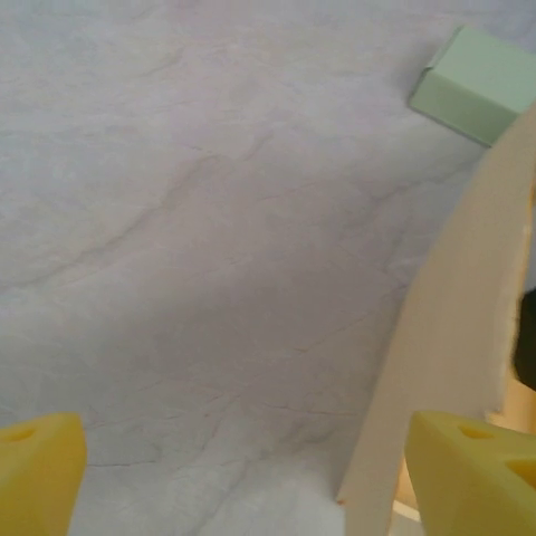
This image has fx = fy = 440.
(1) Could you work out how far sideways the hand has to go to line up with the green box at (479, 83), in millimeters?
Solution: 219 mm to the right.
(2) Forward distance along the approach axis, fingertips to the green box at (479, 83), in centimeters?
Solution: Approx. 36.6 cm.
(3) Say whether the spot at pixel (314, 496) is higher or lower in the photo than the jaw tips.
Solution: Lower.
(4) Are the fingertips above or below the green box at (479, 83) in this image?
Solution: Below.
